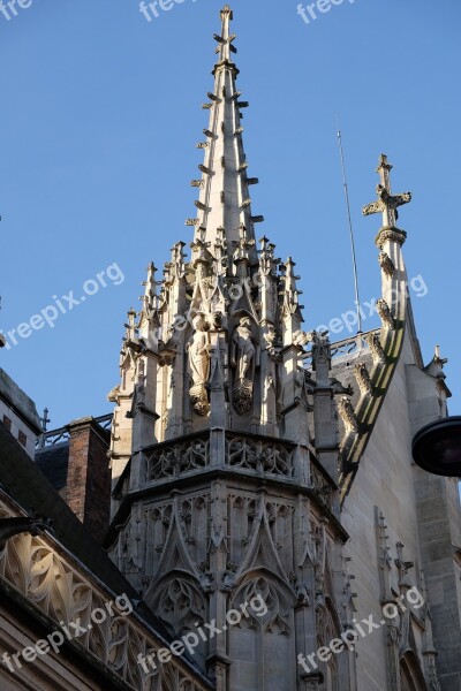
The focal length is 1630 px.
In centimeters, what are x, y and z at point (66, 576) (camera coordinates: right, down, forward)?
(-163, 230, 1617)

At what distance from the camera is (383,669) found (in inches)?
923

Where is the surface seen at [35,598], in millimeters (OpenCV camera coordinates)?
(-1860, 2409, 15500)

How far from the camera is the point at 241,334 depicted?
2306 cm

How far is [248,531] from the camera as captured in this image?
2059 centimetres

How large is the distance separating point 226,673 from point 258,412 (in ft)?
14.7

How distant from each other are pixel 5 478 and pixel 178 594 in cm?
322

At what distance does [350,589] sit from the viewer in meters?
22.8

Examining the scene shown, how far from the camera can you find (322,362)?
24031 mm

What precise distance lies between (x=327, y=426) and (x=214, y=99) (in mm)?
7189

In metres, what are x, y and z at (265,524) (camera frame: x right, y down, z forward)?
(0.45, 2.27, 20.62)

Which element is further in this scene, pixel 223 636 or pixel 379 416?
pixel 379 416

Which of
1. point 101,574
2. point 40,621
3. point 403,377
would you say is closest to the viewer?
point 40,621

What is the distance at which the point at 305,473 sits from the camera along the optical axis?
21.4m

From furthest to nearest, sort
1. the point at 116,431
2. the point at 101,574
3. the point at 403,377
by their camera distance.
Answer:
the point at 403,377 → the point at 116,431 → the point at 101,574

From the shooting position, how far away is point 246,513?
68.1 feet

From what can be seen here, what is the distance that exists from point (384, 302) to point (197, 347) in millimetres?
8150

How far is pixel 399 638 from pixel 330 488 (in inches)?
129

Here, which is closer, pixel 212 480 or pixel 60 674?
pixel 60 674

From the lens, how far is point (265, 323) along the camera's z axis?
2330 centimetres

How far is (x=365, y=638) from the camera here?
23.1m

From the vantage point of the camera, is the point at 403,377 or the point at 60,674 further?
the point at 403,377

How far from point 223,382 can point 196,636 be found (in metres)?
3.81
